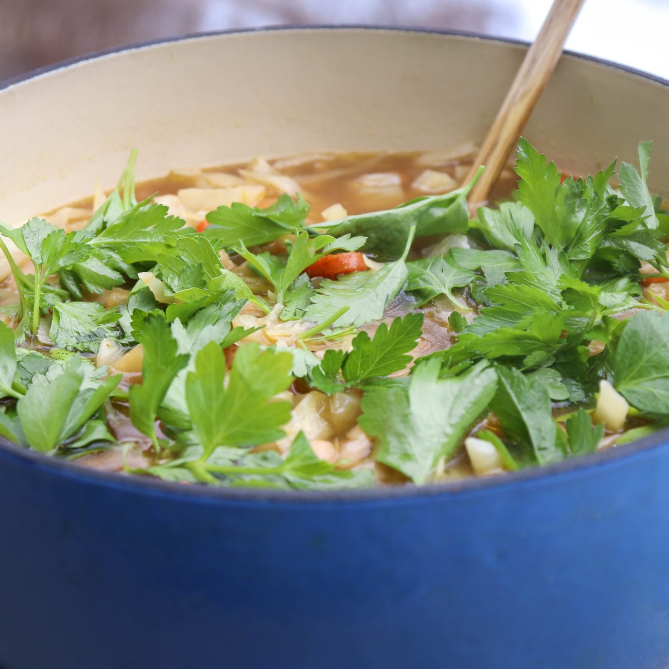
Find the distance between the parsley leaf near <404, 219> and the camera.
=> 47.1 cm
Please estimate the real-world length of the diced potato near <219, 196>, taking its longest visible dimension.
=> 3.2 cm
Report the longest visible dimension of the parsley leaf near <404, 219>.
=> 5.2 cm
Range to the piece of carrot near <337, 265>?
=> 45.6 cm
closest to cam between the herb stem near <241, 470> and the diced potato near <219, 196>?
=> the herb stem
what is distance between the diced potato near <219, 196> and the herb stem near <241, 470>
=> 20.7 cm
